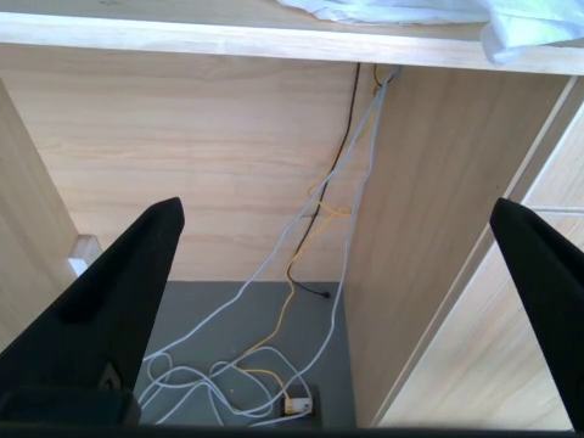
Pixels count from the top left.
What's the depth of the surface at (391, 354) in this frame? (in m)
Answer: 0.733 m
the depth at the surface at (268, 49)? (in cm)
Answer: 25.8 cm
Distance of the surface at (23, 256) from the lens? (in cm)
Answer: 87.1 cm
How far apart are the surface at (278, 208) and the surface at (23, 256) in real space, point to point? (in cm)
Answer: 56.0 cm
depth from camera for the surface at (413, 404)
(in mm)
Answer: 724 mm
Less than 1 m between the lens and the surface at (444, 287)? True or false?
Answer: true
